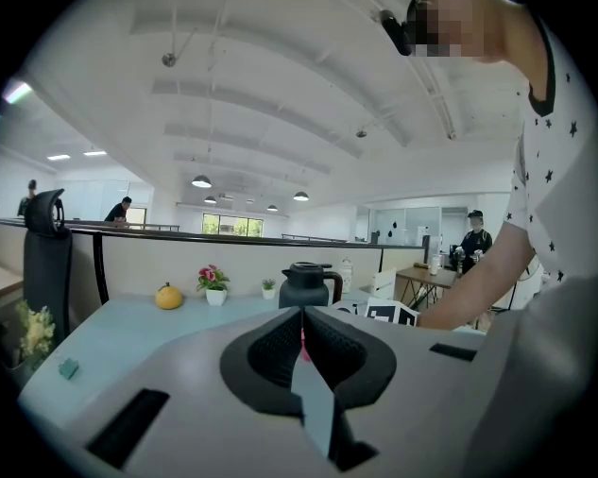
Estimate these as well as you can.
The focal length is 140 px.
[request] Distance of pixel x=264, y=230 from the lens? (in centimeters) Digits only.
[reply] 563
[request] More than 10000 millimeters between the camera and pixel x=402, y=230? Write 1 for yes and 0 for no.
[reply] 0
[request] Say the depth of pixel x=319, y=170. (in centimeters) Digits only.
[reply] 466
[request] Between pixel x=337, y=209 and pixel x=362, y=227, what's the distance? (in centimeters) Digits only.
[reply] 121
